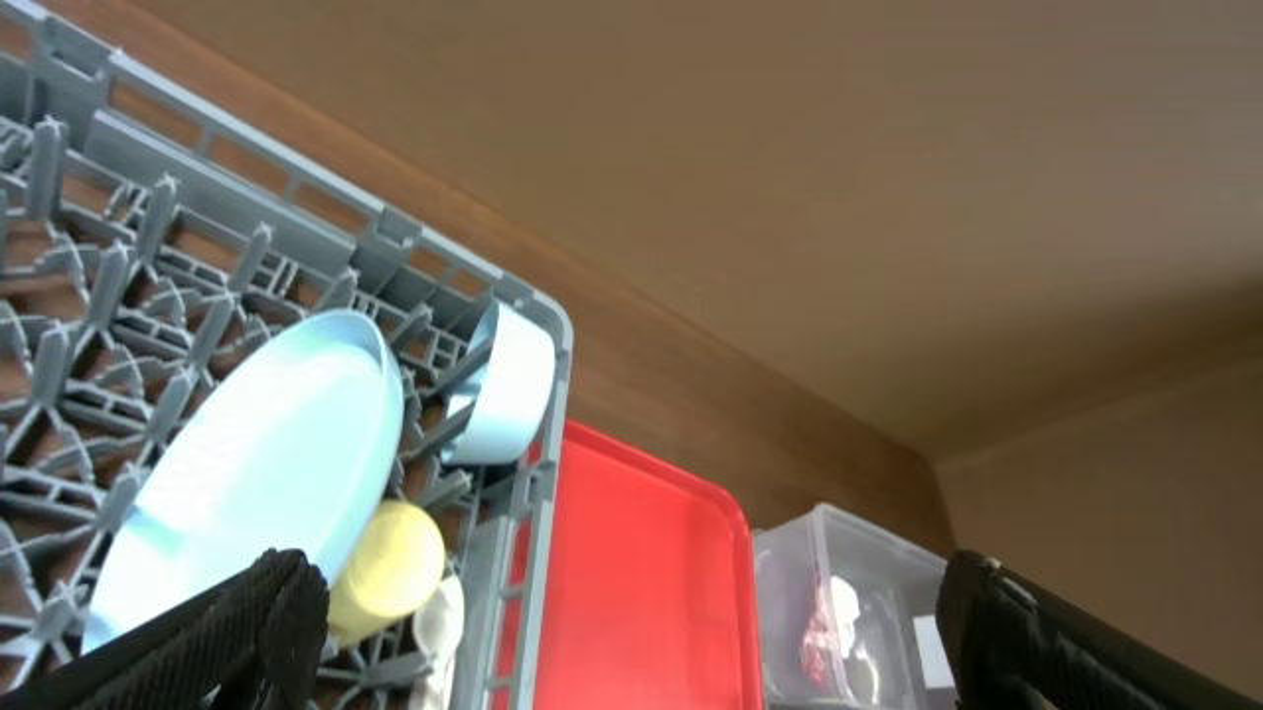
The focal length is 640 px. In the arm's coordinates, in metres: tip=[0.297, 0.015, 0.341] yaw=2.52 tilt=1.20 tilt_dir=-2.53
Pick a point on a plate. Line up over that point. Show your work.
Plate: at (257, 464)
Going straight down, the gripper lands: below the image
Offset right in the image ≈ -0.018 m
Offset up in the image ≈ 0.111 m
Image right, in the arm's axes = (cos(yaw), sin(yaw)) = (cos(2.52), sin(2.52)) = (-0.813, 0.582)
Image up, in the arm's axes = (-sin(yaw), cos(yaw)) = (-0.582, -0.813)
Move = offset right × image right + offset up × image up = -0.018 × (-0.813, 0.582) + 0.111 × (-0.582, -0.813) = (-0.050, -0.101) m
Goal = tip + move = (0.297, 0.015) + (-0.050, -0.101) = (0.247, -0.086) m
Length of the move = √((-0.050)² + (-0.101)²) = 0.113 m
Lined up before moving (within 0.02 m)? 0.113 ≥ 0.02, so no
